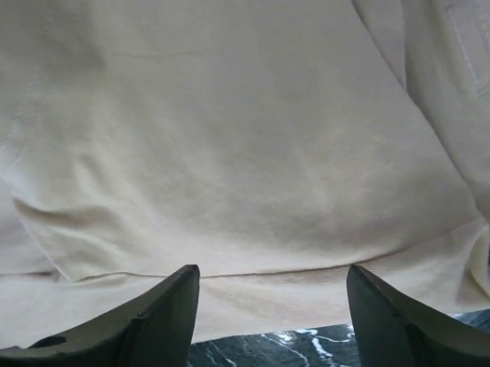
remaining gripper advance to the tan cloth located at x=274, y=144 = 4.7 cm
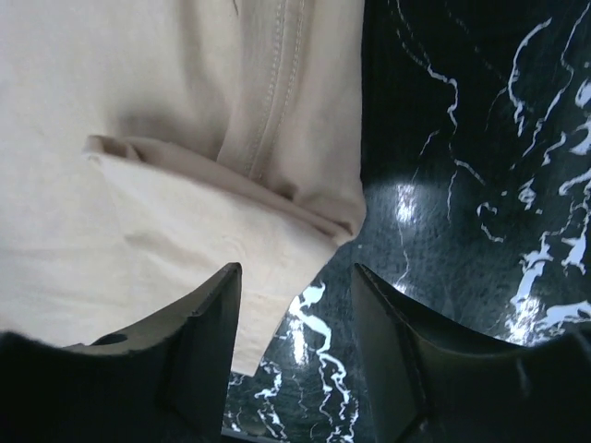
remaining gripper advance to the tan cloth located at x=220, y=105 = 7.3 cm
